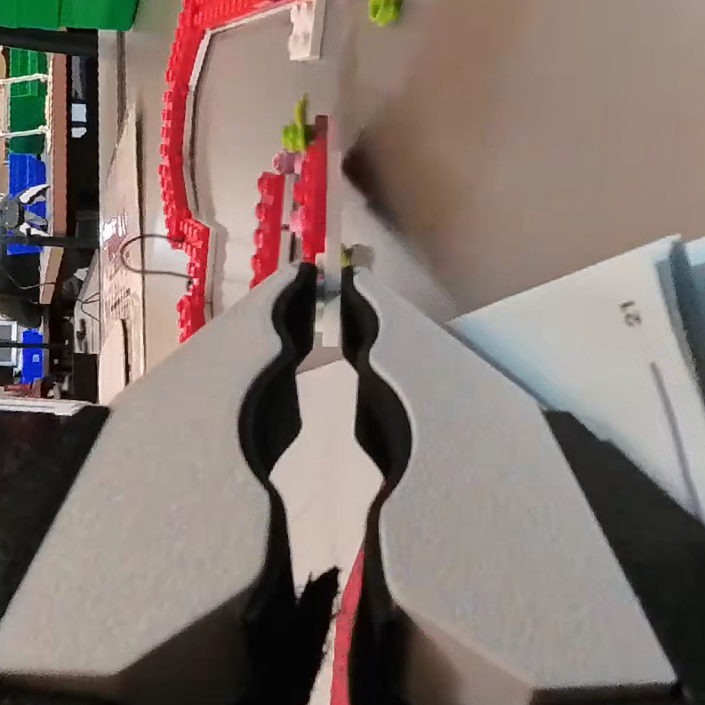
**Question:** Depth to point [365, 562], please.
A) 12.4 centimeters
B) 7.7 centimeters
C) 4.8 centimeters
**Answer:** B

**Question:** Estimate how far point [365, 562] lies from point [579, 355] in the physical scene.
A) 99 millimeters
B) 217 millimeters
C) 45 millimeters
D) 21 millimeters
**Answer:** C

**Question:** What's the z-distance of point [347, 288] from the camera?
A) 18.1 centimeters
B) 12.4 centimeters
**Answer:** B

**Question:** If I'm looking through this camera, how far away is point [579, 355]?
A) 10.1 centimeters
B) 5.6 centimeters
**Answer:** A

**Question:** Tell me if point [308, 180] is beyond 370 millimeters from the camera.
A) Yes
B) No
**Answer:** B

